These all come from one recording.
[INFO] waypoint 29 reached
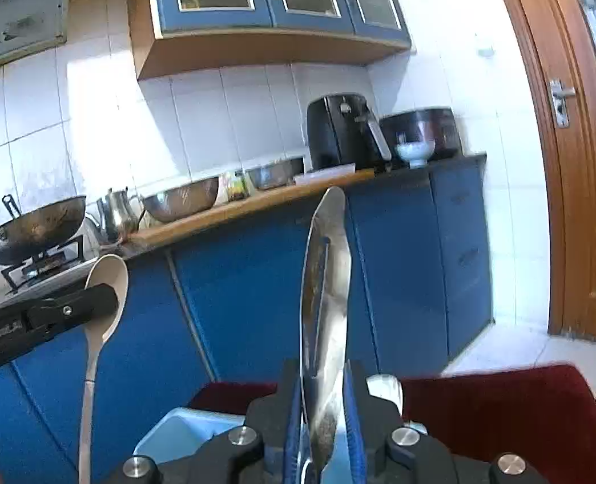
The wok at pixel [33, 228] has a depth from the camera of 60 cm.
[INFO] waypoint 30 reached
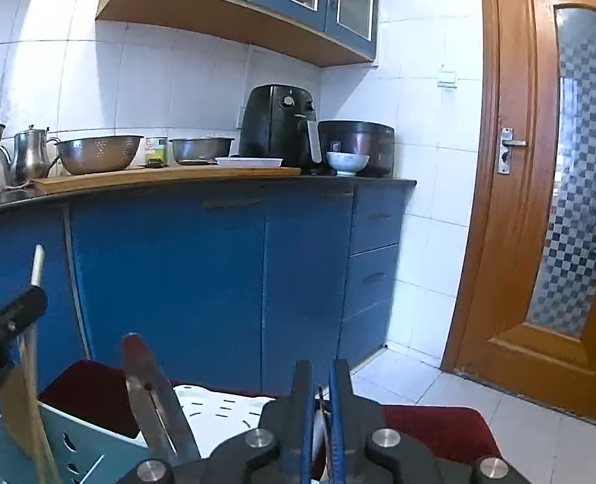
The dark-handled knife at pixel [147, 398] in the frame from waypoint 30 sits 13 cm from the camera.
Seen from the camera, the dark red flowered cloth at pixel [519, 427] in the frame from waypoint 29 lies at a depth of 28 cm.
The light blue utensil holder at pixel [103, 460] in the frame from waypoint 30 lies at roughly 15 cm from the camera.
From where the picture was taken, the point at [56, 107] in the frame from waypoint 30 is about 82 cm away.
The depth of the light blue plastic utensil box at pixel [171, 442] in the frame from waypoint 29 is 23 cm.
